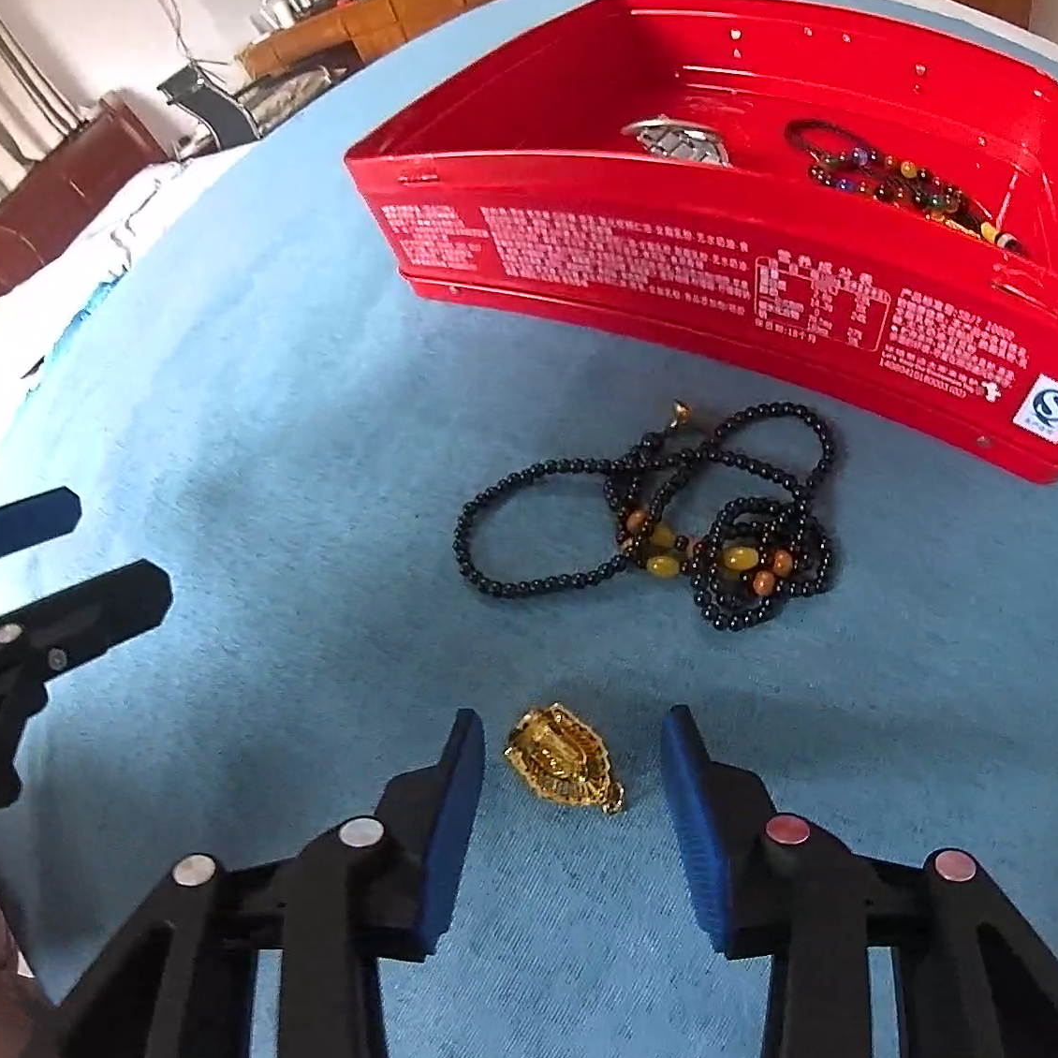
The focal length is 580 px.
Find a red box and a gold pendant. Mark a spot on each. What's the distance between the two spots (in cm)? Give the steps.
Red box: at (506, 188), depth ≈ 12.9 cm
Gold pendant: at (553, 750), depth ≈ 12.0 cm
Difference in the image plane ≈ 14.3 cm
Depth difference = 12.9 - 12.0 = 0.9 cm
Straight-line distance = sqrt(difference in the image plane^2 + depth difference^2) = sqrt(14.3^2 + 0.9^2) = 14.3 cm
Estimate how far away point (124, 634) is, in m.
0.107
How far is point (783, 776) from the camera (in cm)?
11.4
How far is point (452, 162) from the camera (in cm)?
12.6
